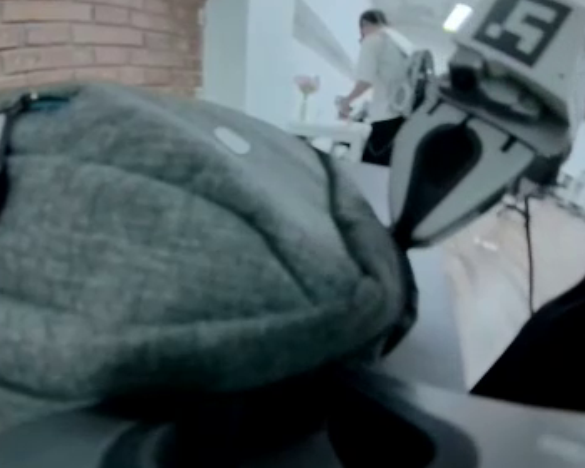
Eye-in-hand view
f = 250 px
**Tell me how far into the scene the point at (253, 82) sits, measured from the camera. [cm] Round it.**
89 cm

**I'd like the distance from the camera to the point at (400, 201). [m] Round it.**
0.17 m

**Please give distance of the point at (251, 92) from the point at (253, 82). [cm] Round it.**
4 cm

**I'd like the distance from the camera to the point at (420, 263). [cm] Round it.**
26 cm

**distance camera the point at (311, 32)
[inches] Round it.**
66 in

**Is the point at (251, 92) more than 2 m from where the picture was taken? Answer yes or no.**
No

